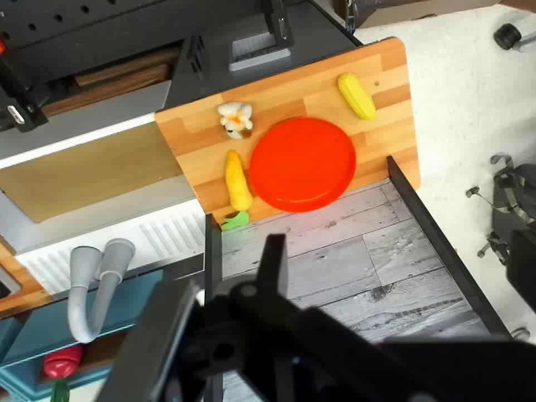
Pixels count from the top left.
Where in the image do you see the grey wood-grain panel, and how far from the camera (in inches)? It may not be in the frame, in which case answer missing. (330, 268), 24.3 in
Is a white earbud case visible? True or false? False.
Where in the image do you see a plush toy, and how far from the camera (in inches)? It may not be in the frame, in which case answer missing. (234, 119), 24.0 in
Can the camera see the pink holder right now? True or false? False.
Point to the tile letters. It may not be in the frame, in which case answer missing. missing
